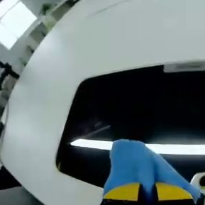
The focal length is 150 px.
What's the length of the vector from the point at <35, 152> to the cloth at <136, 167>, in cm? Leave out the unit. 24.3
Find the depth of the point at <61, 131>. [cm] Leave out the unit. 25.0
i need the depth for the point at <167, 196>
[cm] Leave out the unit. 7.6
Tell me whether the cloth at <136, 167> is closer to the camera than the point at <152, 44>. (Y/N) Y
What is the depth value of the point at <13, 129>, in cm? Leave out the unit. 43.3
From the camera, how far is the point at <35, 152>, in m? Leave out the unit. 0.279
